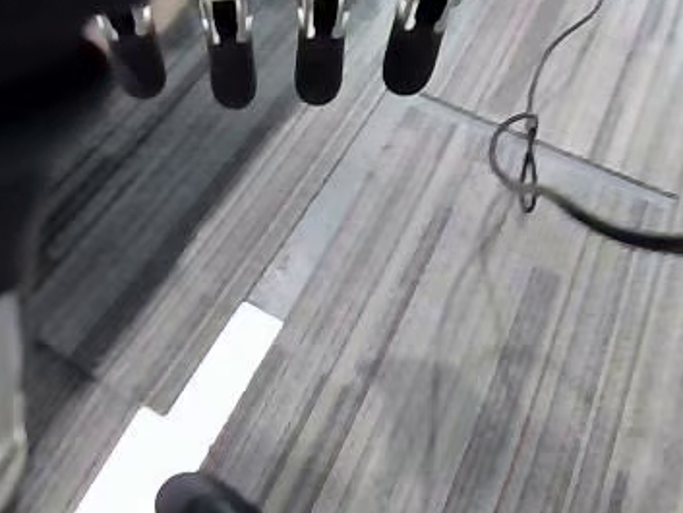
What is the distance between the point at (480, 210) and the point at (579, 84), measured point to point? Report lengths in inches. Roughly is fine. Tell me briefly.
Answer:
My estimate is 9 inches.
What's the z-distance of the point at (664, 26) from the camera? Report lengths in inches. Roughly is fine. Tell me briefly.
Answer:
The point at (664, 26) sits about 31 inches away.
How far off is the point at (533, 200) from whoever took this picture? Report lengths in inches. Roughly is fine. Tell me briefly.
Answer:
Estimated at 27 inches.
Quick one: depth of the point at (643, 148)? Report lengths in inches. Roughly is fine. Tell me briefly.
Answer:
It's 28 inches away.
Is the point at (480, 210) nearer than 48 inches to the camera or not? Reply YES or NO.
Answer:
YES
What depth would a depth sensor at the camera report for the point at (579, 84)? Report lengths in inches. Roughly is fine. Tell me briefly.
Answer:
Looks like 29 inches.
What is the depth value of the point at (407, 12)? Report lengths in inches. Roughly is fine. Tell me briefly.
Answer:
Approximately 6 inches.
